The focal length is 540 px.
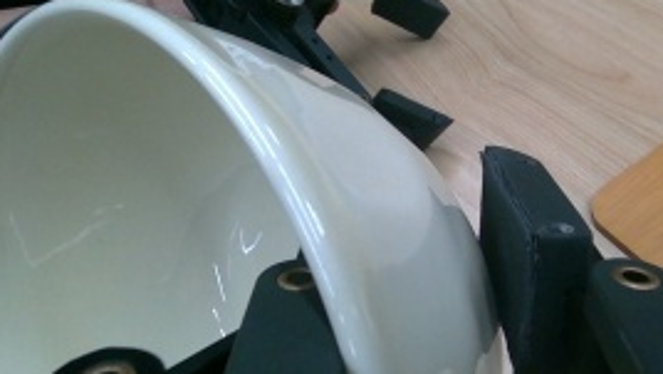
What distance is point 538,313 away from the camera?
0.076 m

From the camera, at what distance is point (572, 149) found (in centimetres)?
23.5

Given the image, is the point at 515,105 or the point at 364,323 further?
the point at 515,105

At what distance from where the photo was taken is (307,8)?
0.273 m

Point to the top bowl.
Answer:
(179, 236)

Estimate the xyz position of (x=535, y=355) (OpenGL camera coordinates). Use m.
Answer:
(0.030, -0.025, -0.077)

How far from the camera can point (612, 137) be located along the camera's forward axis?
0.231 m

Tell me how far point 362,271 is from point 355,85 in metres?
0.177

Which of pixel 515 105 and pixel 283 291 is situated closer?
pixel 283 291

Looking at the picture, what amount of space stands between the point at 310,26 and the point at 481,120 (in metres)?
0.095

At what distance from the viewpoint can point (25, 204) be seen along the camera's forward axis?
0.175 metres

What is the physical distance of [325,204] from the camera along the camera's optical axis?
0.222 ft

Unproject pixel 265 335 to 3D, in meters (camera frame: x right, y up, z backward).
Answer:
(-0.008, -0.018, -0.066)

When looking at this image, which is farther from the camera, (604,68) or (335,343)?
(604,68)

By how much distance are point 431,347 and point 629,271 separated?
29mm

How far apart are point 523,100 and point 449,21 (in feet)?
0.271

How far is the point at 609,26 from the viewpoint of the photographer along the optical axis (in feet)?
0.889

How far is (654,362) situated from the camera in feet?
0.178
